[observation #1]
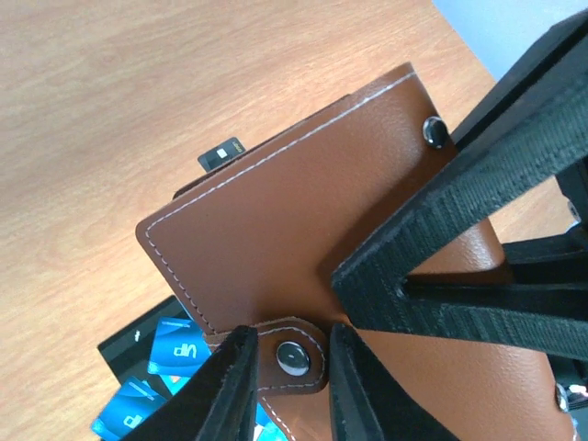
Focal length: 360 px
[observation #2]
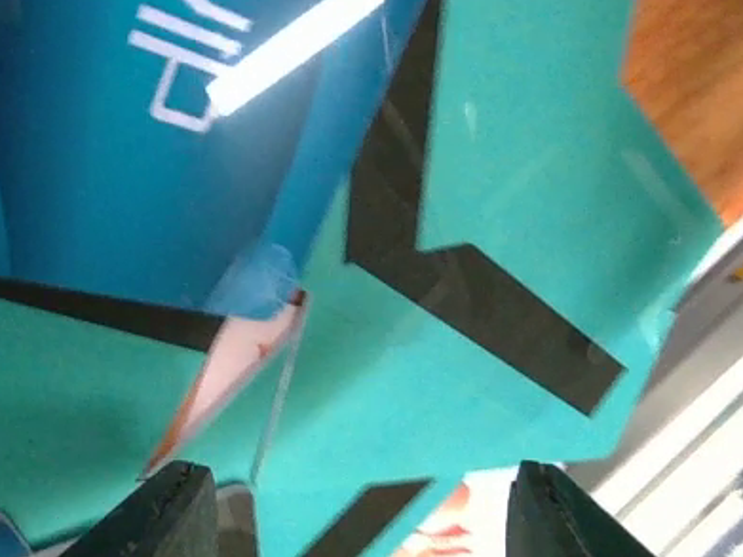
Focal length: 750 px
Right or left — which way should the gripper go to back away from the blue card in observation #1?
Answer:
right
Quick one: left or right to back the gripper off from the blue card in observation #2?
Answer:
right
